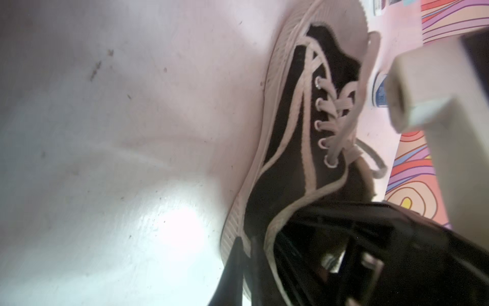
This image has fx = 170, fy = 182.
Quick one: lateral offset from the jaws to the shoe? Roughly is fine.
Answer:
6 cm to the right
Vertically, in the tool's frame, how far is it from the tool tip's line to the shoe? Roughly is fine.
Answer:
9 cm up
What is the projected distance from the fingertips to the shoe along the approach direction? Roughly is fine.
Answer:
9 cm
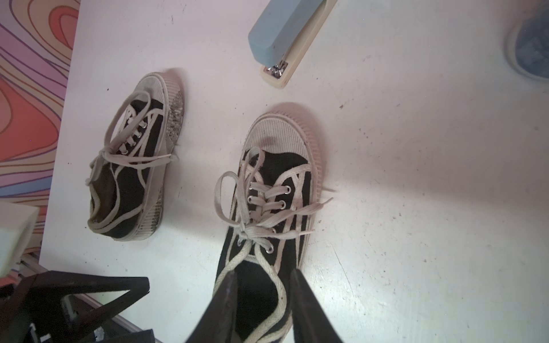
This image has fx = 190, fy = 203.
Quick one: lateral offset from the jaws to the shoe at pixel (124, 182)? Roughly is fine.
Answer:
19 cm to the left
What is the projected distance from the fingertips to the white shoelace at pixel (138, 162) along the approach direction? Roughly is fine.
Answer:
18 cm
